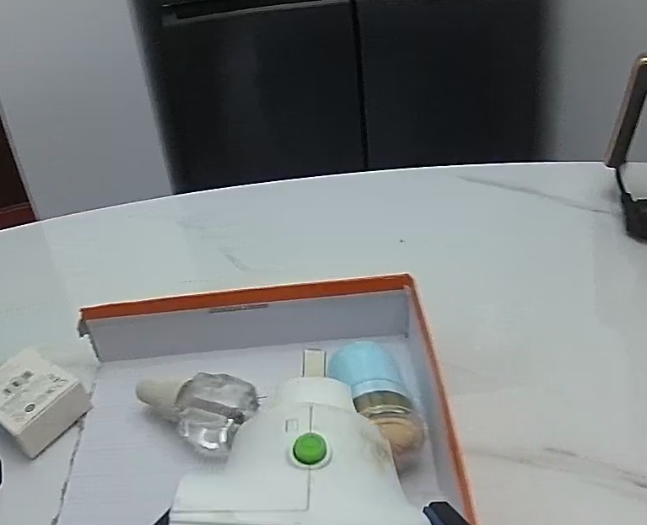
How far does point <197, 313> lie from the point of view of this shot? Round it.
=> 0.4 meters
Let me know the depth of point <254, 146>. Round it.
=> 1.4 meters
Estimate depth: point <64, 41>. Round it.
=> 1.2 meters
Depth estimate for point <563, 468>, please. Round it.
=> 0.3 meters
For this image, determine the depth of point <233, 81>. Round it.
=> 1.3 meters
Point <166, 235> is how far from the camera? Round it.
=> 0.6 meters
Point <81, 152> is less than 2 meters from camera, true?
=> yes
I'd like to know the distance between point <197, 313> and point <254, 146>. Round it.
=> 1.0 meters
